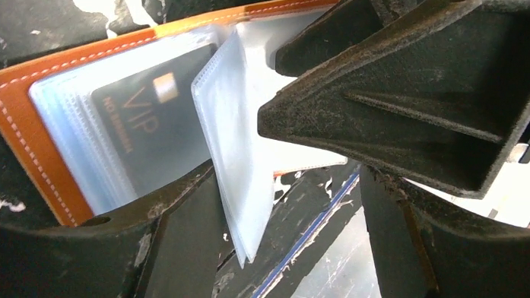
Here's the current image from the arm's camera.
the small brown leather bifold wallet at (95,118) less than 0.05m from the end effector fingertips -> No
